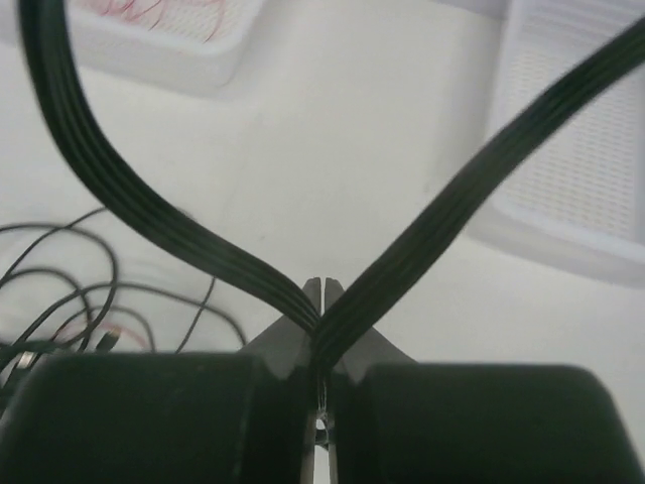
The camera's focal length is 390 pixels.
(1) Less than 200 millimeters from the camera: is that where the surface at (x=235, y=112) is? Yes or no?
Solution: no
(2) Let me check the distance from the surface at (x=382, y=57) to the surface at (x=275, y=250). Answer in mm. No need to be exact. Tell me briefly.
Solution: It's about 313 millimeters.
(3) Between the surface at (x=235, y=112) and the surface at (x=406, y=99), how far is it? Answer in mm. No need to be exact. Tell me briefly.
Solution: They're about 226 millimeters apart.
